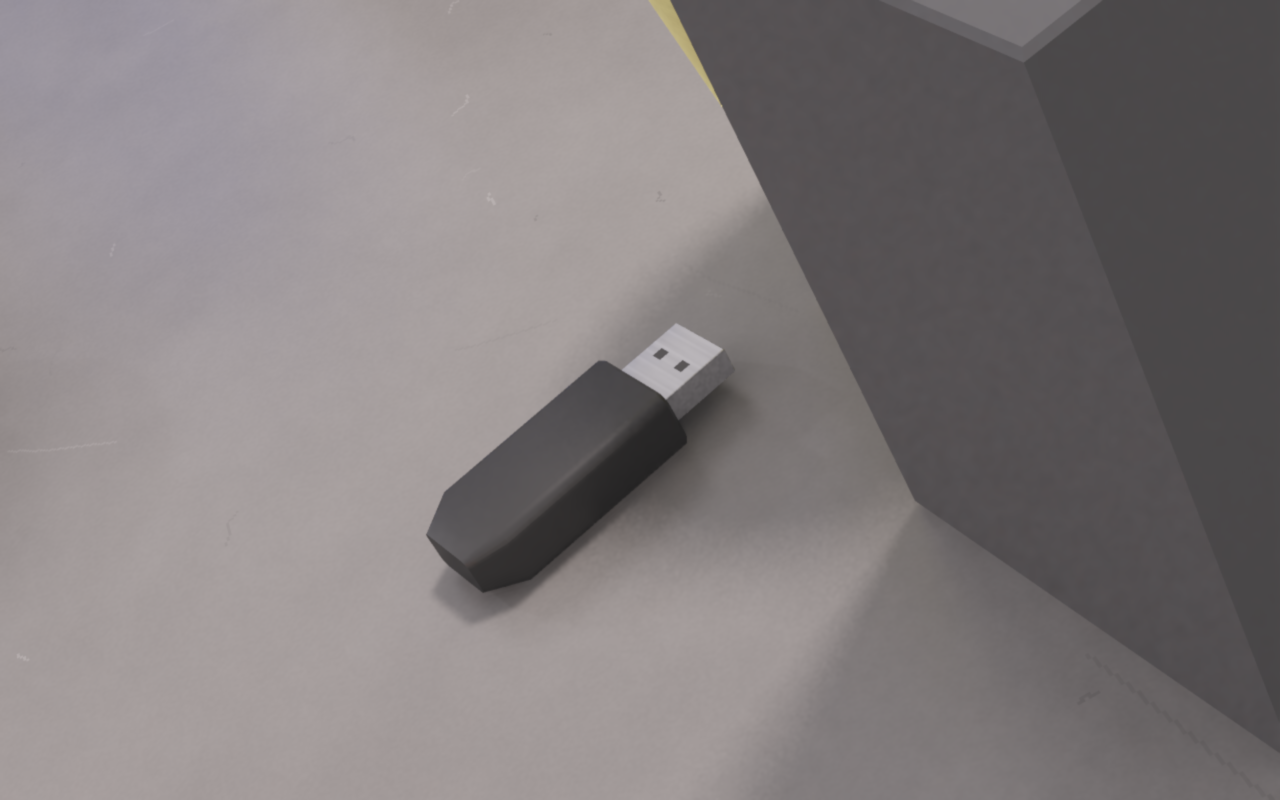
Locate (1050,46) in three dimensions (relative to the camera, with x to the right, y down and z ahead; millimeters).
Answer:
(34, -30, 203)

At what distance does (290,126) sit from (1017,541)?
0.21 meters

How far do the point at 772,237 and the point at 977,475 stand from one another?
0.09 metres

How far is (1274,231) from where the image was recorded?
22.6 cm

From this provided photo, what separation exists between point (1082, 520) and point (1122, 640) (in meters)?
0.02

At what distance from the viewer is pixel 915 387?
0.28m

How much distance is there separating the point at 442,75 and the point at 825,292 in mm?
176

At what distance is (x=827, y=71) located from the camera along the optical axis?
24.0cm

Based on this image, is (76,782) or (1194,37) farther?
(76,782)

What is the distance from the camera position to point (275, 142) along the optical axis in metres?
0.45

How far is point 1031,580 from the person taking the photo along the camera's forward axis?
29.4 centimetres

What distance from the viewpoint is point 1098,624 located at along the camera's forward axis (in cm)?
28.4

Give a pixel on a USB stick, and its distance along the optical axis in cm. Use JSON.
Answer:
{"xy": [574, 461], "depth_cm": 33.2}

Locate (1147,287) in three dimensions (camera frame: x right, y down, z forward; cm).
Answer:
(4.6, -1.0, 22.0)

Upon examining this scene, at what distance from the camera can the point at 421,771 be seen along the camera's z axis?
315mm

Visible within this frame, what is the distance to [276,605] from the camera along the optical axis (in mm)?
353

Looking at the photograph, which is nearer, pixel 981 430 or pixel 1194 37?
pixel 1194 37

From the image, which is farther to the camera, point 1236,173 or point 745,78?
point 745,78
